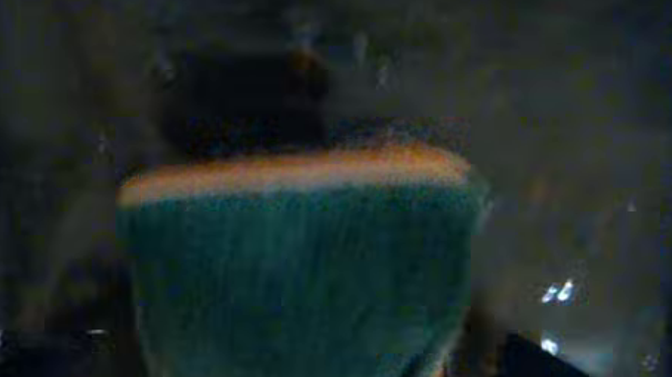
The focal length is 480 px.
Distance from the surface at (x=564, y=121) to the surface at (x=125, y=289)? No need to be exact.
Answer: 93 millimeters
What distance is the surface at (x=125, y=289) from the camera at? No need to be exact.
Answer: 89 millimeters
Looking at this photo, what's the depth of the surface at (x=409, y=216)? No need to be exact.
Answer: 68 millimeters
Find the real distance, not the image one, between the surface at (x=375, y=250) and the surface at (x=443, y=108). No need to be exact.
Answer: 41 millimeters
distance from camera to the surface at (x=564, y=121)? No need to be exact.
Answer: 101 millimeters
